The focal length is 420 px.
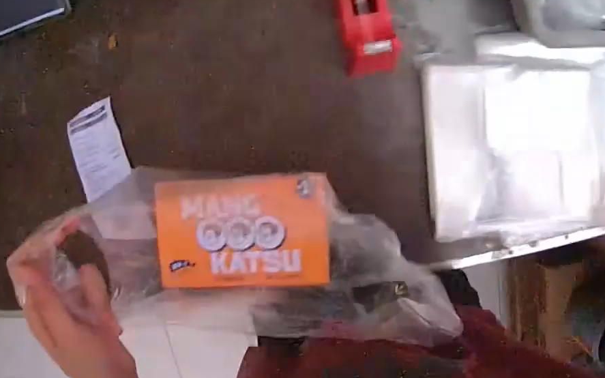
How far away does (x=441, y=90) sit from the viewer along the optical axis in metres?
0.49

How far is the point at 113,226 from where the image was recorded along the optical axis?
0.53 m

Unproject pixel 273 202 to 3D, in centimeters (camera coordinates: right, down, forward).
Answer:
(-2.9, 1.3, 41.2)

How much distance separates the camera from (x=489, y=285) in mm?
1423

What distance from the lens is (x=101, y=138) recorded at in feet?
1.73

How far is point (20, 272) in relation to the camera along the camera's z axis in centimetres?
21.0

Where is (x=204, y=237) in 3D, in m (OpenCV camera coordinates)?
(-0.099, 0.049, 0.414)

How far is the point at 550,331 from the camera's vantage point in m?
1.20

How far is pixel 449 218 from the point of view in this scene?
1.670 ft

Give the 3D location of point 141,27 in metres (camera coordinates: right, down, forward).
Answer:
(-0.237, -0.228, 0.541)

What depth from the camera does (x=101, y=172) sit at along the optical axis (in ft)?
1.71

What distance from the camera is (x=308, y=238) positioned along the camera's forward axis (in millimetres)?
408
